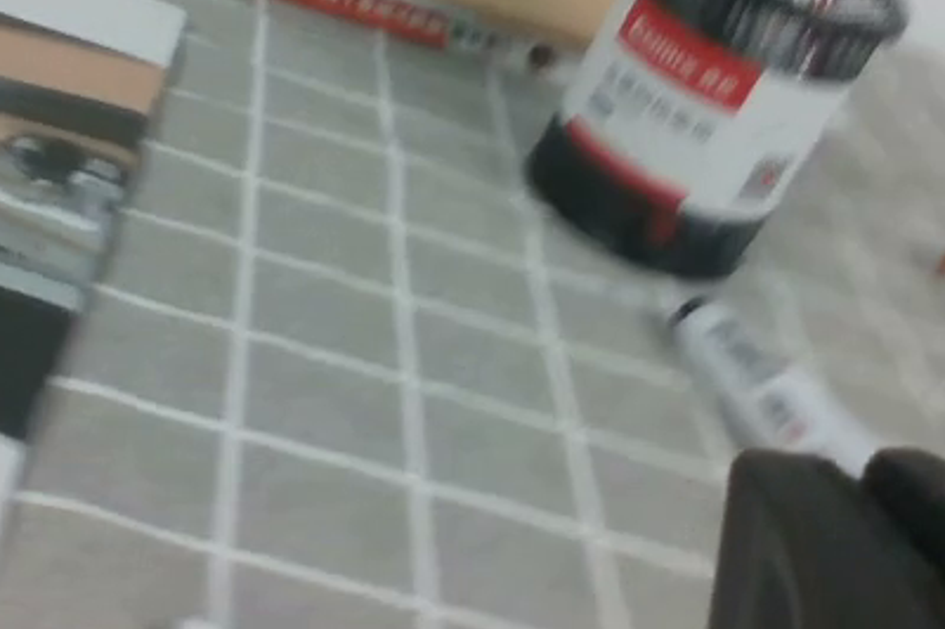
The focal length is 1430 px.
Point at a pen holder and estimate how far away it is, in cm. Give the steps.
Position in the image: (712, 107)
Edge pixels: (597, 36), (811, 146)
Apparent span = √((811 - 597)² + (146 - 36)²) = 241 px
Actual span ≈ 7.6 cm
Depth = focal length × actual span / apparent span = 1430 × 7.6 / 241 = 45.1 cm
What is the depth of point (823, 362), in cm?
46.7
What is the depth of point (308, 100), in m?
0.492
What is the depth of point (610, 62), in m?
0.466
